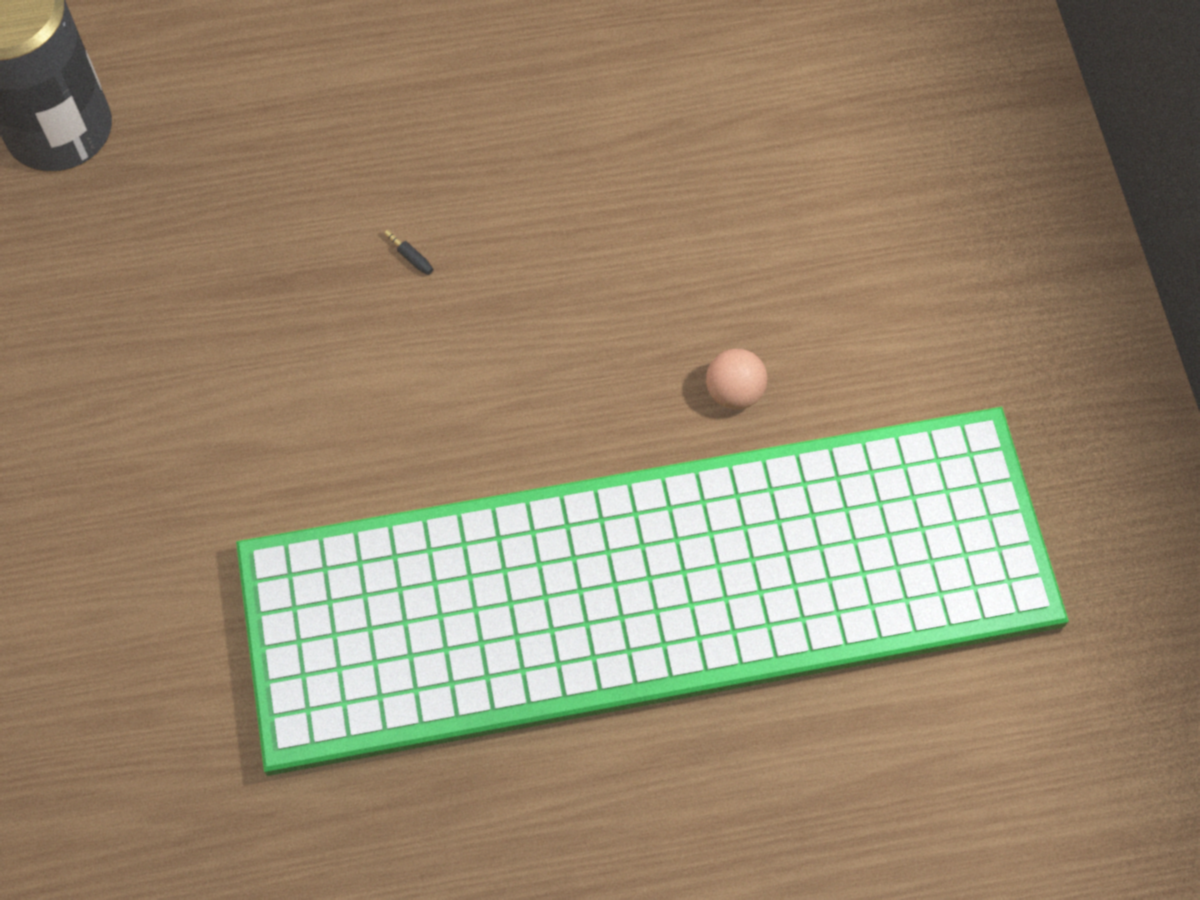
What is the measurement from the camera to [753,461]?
40.21 inches

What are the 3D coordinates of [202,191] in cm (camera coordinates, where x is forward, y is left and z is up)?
(110.6, 23.9, 15.6)

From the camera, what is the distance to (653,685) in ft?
3.179

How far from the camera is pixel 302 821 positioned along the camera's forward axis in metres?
0.953

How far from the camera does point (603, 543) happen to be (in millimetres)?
998

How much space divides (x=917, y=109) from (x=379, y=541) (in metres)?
0.431

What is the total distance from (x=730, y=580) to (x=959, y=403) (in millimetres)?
178

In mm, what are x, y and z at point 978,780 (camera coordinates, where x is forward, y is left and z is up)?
(964, -199, -173)

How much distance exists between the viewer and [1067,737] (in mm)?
973

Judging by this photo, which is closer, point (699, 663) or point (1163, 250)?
point (699, 663)

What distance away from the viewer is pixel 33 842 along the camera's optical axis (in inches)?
37.30

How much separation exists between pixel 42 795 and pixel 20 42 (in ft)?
1.330

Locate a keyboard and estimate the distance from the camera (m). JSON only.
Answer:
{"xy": [641, 589], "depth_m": 0.987}

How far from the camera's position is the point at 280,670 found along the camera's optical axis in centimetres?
96.8

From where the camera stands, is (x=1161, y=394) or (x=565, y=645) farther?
(x=1161, y=394)

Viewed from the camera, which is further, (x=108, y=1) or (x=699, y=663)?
(x=108, y=1)

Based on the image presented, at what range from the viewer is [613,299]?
42.43 inches

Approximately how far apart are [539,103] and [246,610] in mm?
367
